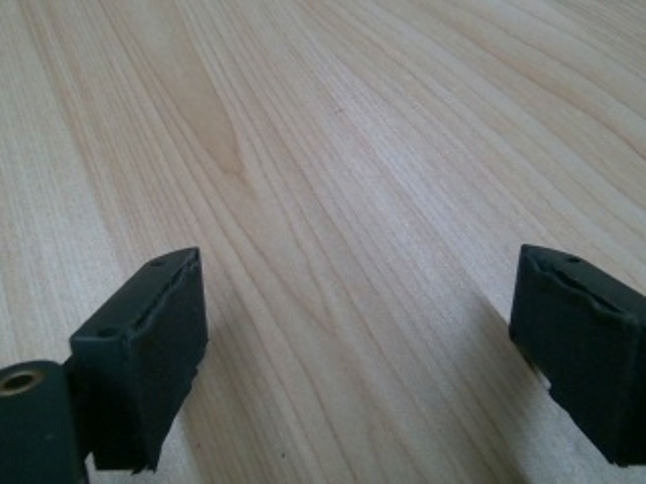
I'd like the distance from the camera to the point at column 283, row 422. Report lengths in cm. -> about 9.3 cm
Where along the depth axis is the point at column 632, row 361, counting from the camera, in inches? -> about 2.4 in
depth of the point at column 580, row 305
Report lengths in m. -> about 0.069 m
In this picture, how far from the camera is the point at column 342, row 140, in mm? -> about 133 mm
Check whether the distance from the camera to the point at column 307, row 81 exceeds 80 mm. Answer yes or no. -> yes
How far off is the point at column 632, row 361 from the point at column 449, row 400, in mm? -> about 43 mm
